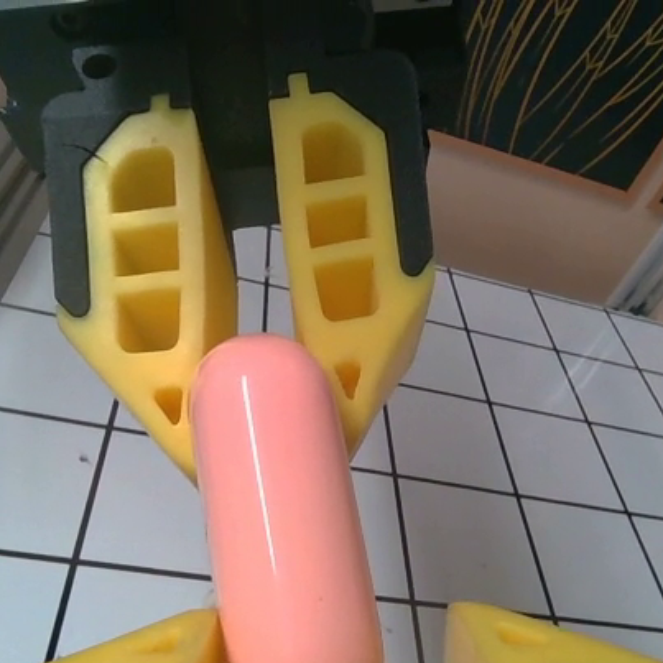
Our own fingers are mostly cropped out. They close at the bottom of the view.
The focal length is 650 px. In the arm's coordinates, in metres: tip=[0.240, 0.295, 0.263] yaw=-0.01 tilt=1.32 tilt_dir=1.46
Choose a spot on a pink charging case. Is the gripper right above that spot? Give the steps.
Pink charging case: pixel (282, 543)
Spot straight below the gripper: (336, 641)
Gap right in the image ≈ -0.013 m
Gap up in the image ≈ 0.003 m
Image right, in the arm's axes = (cos(yaw), sin(yaw)) = (cos(-0.01), sin(-0.01)) = (1.000, -0.010)
Image up, in the arm's axes = (-sin(yaw), cos(yaw)) = (0.010, 1.000)
Move = gap right × image right + gap up × image up = -0.013 × (1.000, -0.010) + 0.003 × (0.010, 1.000) = (-0.013, 0.003) m
Goal = tip + move = (0.240, 0.295) + (-0.013, 0.003) = (0.227, 0.298) m
Length of the move = √((-0.013)² + 0.003²) = 0.013 m
Lined up (within 0.02 m)? 0.013 < 0.02, so yes
